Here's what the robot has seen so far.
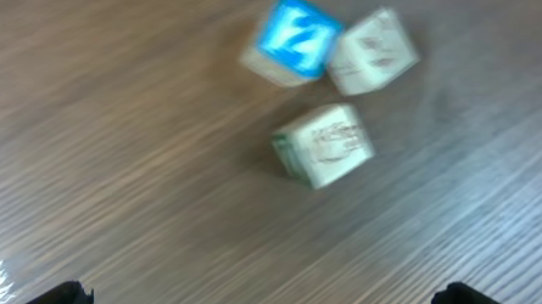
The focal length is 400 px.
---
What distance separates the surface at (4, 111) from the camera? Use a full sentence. The z-distance from the camera to the surface at (4, 111) is 171 millimetres.
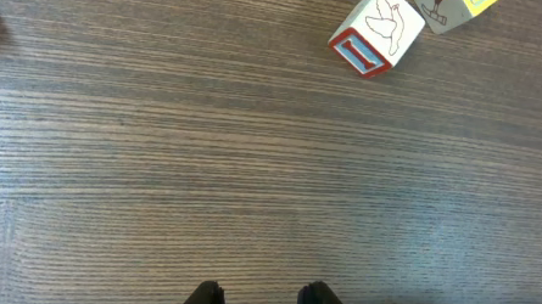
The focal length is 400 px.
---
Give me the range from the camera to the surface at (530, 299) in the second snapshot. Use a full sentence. The depth at the surface at (530, 299) in the second snapshot is 246 millimetres.
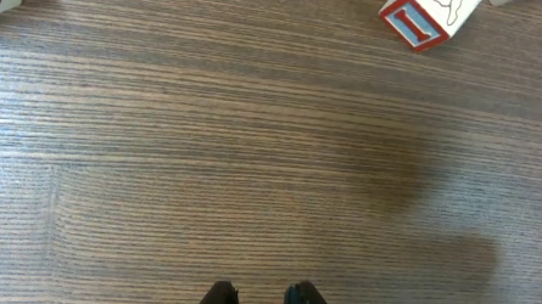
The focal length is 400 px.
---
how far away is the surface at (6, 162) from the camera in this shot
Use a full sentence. Along the camera's viewing axis, the surface at (6, 162) is 171 millimetres out.
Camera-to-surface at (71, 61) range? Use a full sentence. Seen from the camera, the surface at (71, 61) lies at a depth of 176 millimetres.
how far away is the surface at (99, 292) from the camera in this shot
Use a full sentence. The image puts the surface at (99, 292) at a depth of 178 millimetres.
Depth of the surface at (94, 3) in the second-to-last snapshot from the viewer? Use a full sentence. The range from the camera to the surface at (94, 3) in the second-to-last snapshot is 186 millimetres.
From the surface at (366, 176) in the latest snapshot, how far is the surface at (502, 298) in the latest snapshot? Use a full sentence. The surface at (366, 176) in the latest snapshot and the surface at (502, 298) in the latest snapshot sit about 110 millimetres from each other.
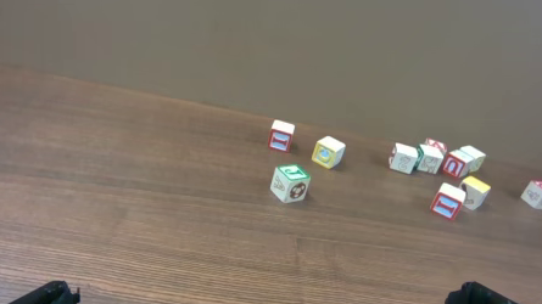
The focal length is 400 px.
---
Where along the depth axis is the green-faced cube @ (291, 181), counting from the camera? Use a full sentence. From the viewpoint of this photo, the green-faced cube @ (291, 181) is 420 millimetres away.
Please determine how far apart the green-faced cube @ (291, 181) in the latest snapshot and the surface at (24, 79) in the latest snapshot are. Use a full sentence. distance from the green-faced cube @ (291, 181) in the latest snapshot to the surface at (24, 79) in the latest snapshot is roughly 413 millimetres
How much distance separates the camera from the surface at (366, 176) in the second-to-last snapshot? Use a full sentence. The camera sees the surface at (366, 176) in the second-to-last snapshot at a depth of 204 millimetres.
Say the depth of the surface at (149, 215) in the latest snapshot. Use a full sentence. From the lens, the surface at (149, 215) in the latest snapshot is about 365 millimetres away.
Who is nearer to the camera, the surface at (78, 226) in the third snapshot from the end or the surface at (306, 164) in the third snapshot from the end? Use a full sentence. Measured from the camera, the closer of the surface at (78, 226) in the third snapshot from the end and the surface at (306, 164) in the third snapshot from the end is the surface at (78, 226) in the third snapshot from the end.
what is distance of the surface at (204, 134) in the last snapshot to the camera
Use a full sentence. Seen from the camera, the surface at (204, 134) in the last snapshot lies at a depth of 527 millimetres.
